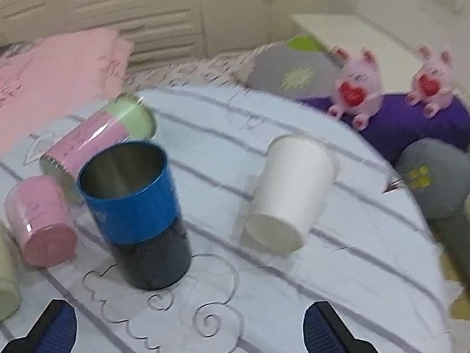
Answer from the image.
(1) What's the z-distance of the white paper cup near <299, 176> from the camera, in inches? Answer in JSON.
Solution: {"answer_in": 10.9}
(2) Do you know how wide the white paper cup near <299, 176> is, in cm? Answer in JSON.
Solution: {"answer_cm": 6.0}
